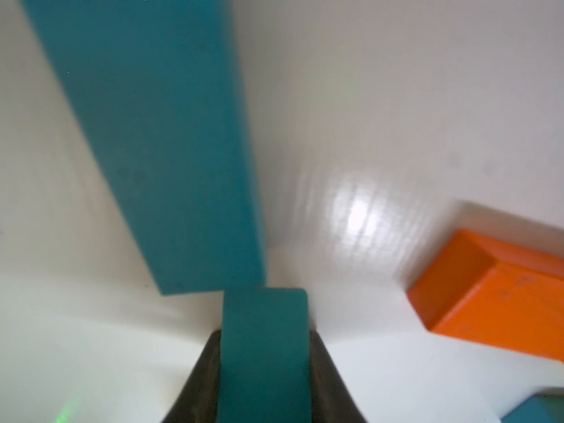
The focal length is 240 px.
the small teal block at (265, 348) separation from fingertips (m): 0.021
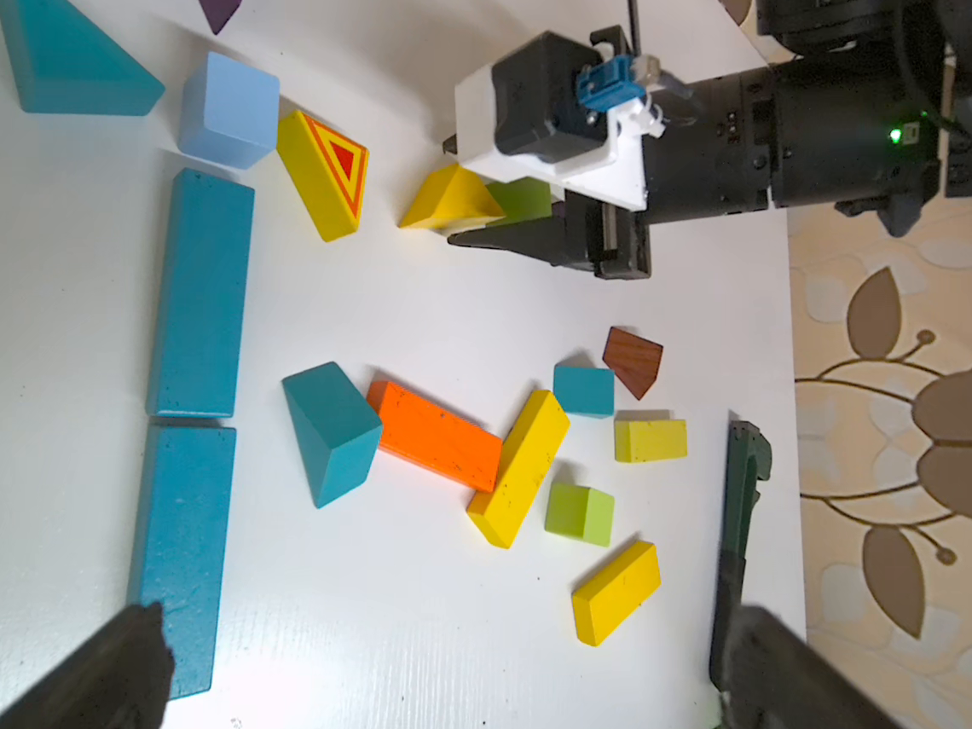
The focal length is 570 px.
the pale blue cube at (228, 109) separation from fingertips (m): 0.195
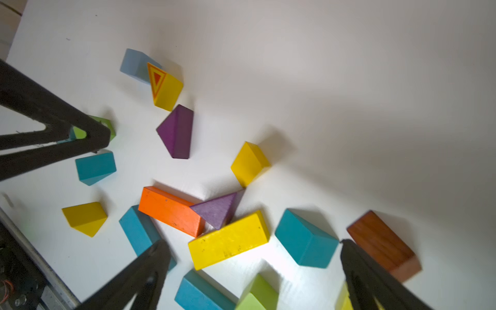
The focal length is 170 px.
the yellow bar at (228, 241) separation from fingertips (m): 0.101
